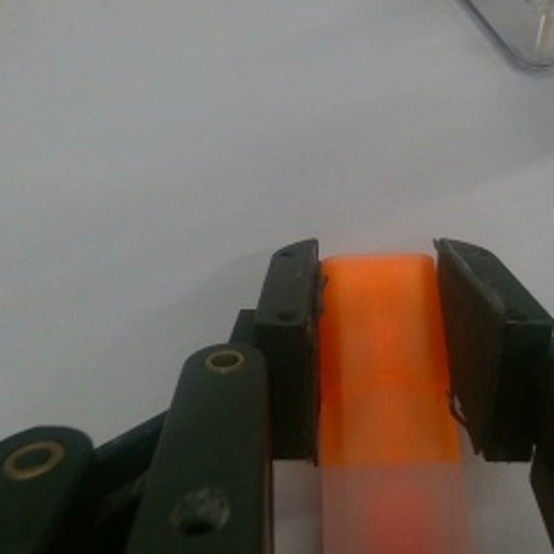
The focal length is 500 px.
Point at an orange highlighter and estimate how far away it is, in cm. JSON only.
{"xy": [391, 446], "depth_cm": 7.4}
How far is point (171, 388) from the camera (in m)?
0.105
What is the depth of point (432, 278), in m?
0.090
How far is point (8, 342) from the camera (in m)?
0.110
